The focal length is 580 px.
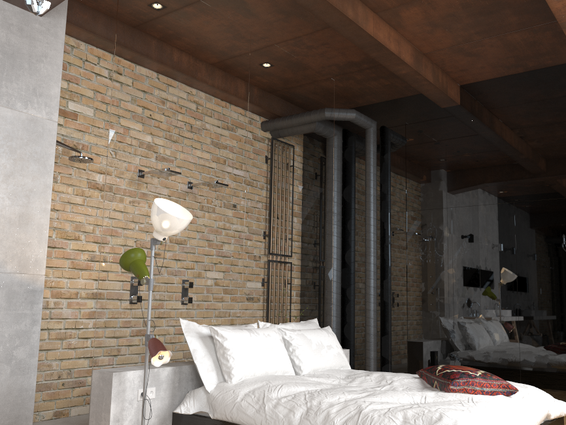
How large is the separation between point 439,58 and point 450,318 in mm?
2687

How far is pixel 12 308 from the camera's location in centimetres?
396

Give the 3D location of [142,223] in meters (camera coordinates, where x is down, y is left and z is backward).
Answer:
(0.08, 0.99, -4.10)

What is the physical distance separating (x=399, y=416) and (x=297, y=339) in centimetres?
164

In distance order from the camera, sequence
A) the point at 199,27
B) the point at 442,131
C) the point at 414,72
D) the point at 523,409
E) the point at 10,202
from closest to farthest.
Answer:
the point at 523,409, the point at 10,202, the point at 199,27, the point at 414,72, the point at 442,131

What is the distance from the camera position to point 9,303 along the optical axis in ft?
12.9

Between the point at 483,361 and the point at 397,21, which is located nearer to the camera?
the point at 397,21

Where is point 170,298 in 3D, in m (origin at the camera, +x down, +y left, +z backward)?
(0.63, 0.82, -4.25)

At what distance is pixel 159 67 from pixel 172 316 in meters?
1.85

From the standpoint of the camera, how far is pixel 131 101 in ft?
13.5

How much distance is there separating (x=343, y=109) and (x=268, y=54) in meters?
1.33

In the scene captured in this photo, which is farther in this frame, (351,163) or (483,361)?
(351,163)

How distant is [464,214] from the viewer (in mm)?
6167

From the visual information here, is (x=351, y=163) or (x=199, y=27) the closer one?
(x=199, y=27)

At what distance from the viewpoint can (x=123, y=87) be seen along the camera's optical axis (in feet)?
13.3

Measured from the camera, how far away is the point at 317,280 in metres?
5.79

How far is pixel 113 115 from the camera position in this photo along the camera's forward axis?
397 centimetres

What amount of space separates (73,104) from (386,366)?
4233 mm

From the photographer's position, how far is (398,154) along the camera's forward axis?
675 cm

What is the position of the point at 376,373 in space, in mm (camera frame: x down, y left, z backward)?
(1217, -709, -4356)

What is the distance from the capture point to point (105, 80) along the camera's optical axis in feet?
17.1

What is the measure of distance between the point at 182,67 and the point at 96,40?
3.37ft

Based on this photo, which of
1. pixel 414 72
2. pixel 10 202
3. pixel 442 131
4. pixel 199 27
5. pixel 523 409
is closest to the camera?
pixel 523 409
